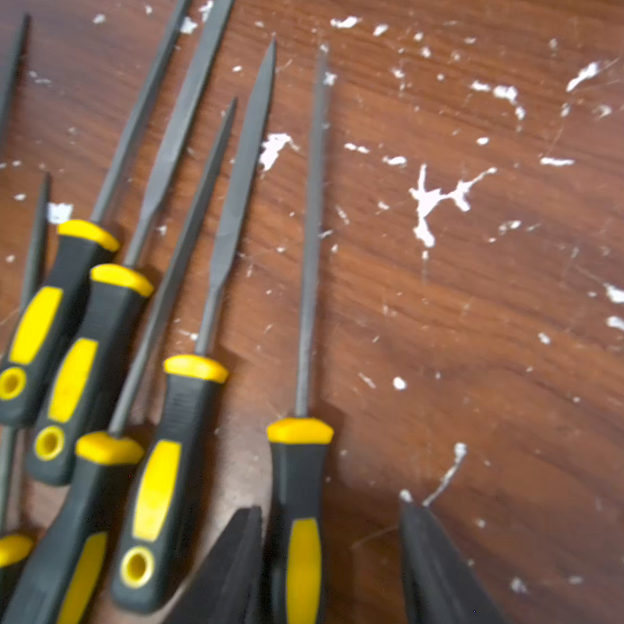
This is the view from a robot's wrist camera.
### What move in the plane at right angles to the fingers makes the tool tip face the outermost file near (298, 502) head-on?
Left: 0.3 centimetres; up: 0.5 centimetres.

